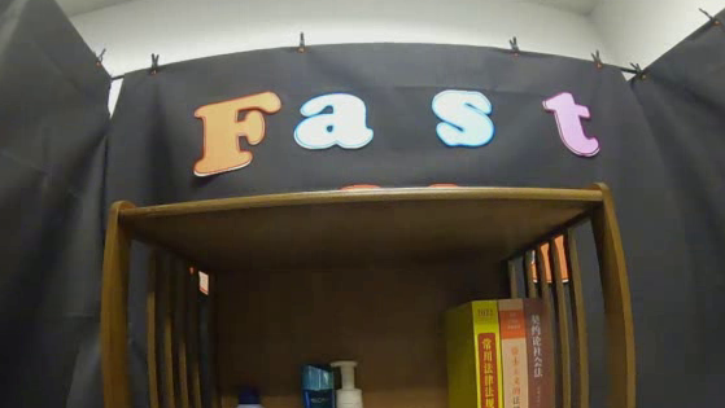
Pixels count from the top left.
What's the z-distance of the point at [442, 165] from the camera? I need it in centimeters. Use a full sentence.
Measured from the camera, the point at [442, 165] is 135 cm away.

The point at [305, 74] is how far from the camera? I need it in centimeters. Use a full sentence.
The point at [305, 74] sits 152 cm from the camera.

What distance is the point at [261, 286] from the camera at? I need it in centimeters. Use a full sentence.
The z-distance from the camera to the point at [261, 286] is 76 cm.

So how much further back is the point at [699, 316] than the point at [252, 209], then? I need it in centimeters. Use a full sentence.
In this image, the point at [699, 316] is behind the point at [252, 209] by roughly 66 cm.

Checking: how far is the point at [389, 87] from my camera right now? I need it in centimeters. Use a full sentence.
The point at [389, 87] has a depth from the camera of 150 cm.

